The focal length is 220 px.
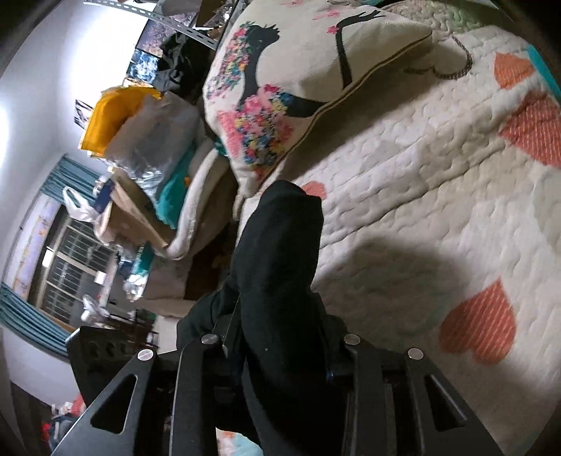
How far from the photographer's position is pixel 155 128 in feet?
2.006

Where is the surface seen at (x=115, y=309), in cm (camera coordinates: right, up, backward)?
(-235.6, -98.0, -236.8)

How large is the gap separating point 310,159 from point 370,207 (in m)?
0.152

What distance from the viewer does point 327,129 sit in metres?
0.291

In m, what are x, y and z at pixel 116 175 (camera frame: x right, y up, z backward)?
(-0.692, 0.285, -0.709)

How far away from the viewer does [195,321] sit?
0.502ft

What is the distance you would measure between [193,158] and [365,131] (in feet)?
1.894

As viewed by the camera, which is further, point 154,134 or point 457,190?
point 154,134

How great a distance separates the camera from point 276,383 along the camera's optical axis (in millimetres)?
78

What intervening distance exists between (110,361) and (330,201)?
276 mm

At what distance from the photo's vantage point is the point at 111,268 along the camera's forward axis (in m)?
2.691

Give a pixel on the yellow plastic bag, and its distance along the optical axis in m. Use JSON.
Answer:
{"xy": [112, 115], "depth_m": 0.574}

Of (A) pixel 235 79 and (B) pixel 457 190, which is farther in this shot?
(A) pixel 235 79

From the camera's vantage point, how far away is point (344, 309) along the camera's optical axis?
19.0cm

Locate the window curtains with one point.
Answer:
(24, 315)

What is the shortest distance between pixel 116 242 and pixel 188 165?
739mm

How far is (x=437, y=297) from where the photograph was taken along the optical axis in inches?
4.88

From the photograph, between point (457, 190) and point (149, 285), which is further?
point (149, 285)

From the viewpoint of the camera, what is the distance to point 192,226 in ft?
1.848
